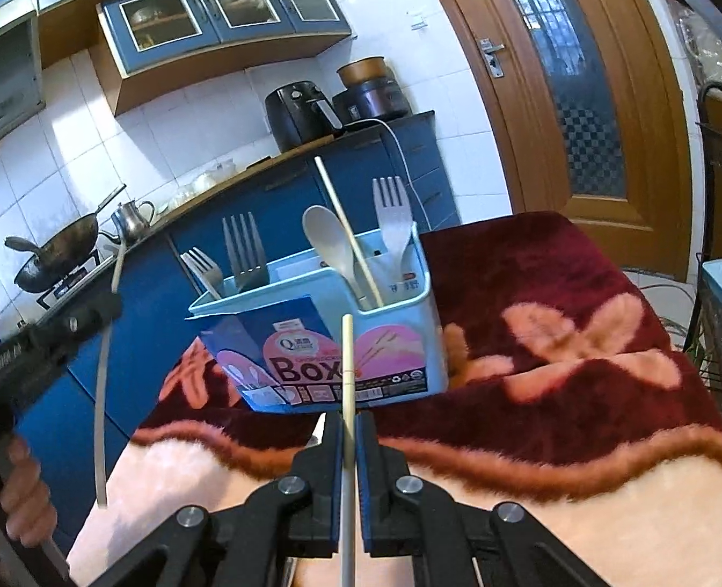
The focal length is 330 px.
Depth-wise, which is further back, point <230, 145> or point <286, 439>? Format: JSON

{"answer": "point <230, 145>"}

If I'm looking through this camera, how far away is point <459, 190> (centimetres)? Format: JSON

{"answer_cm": 152.3}

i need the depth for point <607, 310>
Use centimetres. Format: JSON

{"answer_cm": 23.3}

